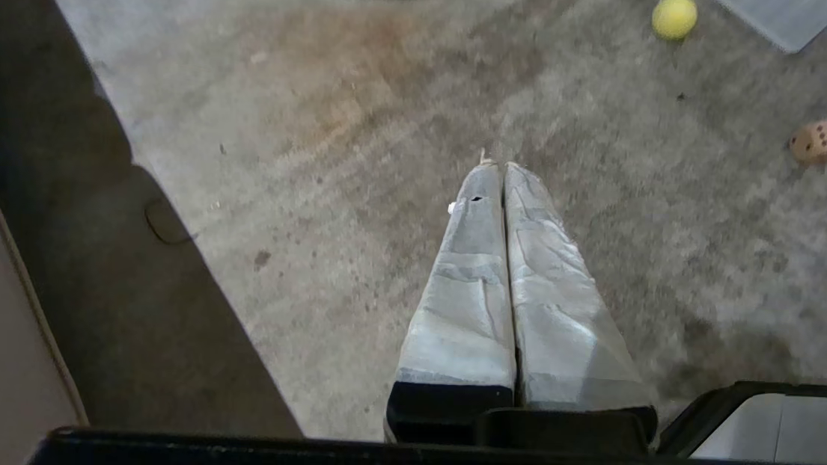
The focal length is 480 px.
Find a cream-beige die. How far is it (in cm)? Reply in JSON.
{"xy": [817, 142], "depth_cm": 66.7}
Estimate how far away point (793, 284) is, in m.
0.65
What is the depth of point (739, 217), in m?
0.68
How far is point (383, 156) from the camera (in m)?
0.73
